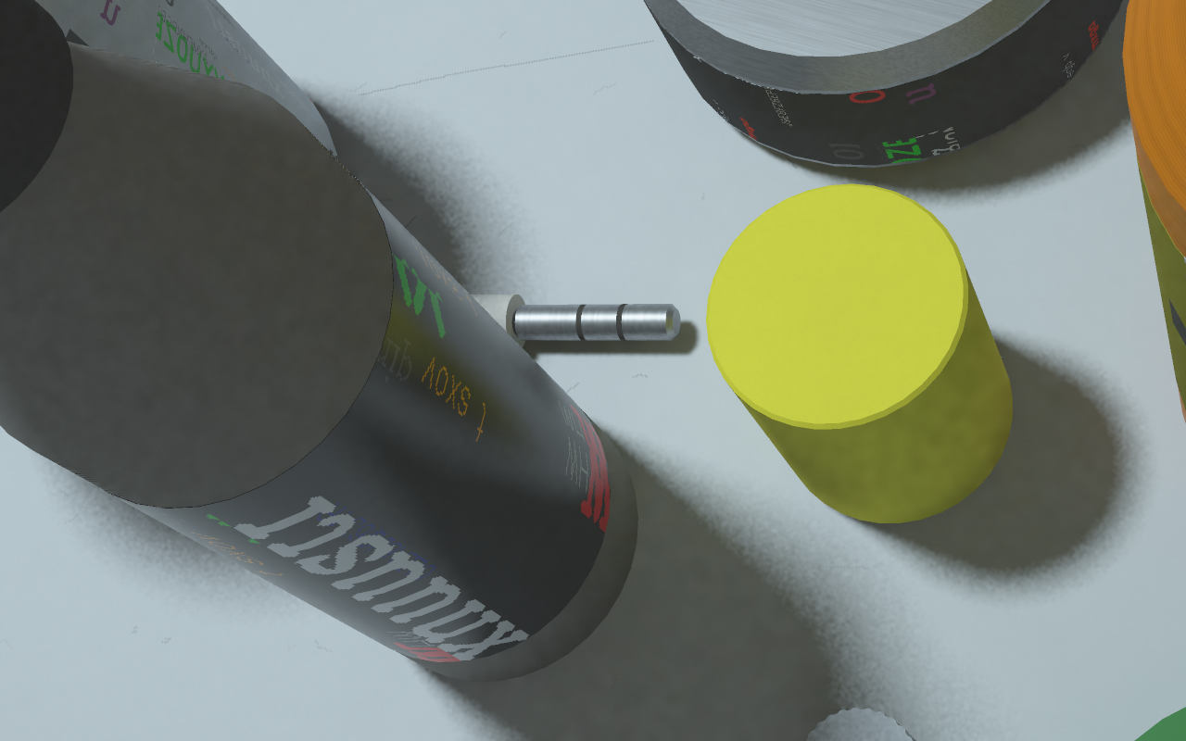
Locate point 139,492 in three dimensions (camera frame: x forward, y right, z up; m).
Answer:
(0.232, -0.055, -0.015)

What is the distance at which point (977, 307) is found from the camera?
278 millimetres

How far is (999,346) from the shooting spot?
1.030ft

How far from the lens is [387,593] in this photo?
0.898 ft

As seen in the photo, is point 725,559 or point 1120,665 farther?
point 725,559

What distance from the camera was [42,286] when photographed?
0.662 feet

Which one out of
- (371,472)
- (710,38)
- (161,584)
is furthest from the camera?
(161,584)

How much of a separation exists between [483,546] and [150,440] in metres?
0.07

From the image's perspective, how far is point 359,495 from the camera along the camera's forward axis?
246mm

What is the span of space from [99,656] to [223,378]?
15.2 centimetres

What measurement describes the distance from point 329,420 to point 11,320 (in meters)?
0.04

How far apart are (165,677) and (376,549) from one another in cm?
10.2

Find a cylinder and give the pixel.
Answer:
(863, 351)

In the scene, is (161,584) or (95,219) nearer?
(95,219)

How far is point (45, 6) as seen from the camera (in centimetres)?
27.8

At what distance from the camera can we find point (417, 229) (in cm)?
36.1

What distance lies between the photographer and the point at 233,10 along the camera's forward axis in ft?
1.30

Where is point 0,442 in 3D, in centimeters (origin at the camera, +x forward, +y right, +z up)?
(37.6, -11.7, -1.4)
